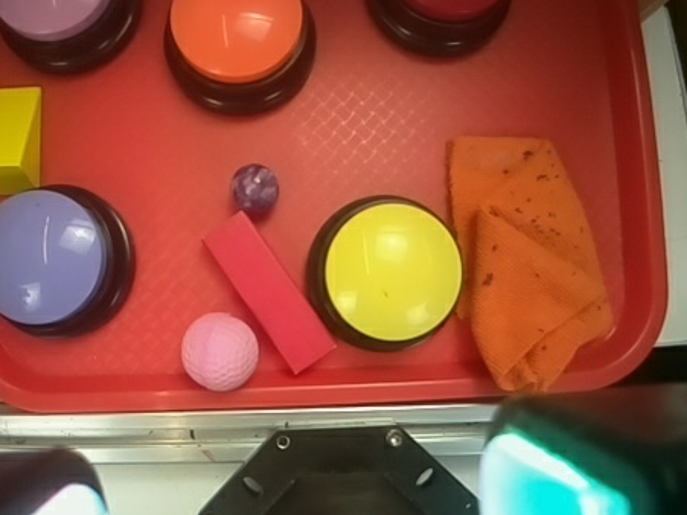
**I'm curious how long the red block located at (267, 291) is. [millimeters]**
90 mm

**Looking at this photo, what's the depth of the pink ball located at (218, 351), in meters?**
0.261 m

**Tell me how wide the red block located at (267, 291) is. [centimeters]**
2.7 cm

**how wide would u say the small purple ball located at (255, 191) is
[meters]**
0.027 m

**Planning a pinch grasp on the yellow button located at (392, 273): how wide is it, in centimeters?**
8.2 cm

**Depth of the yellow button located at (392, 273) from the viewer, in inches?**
10.1 in

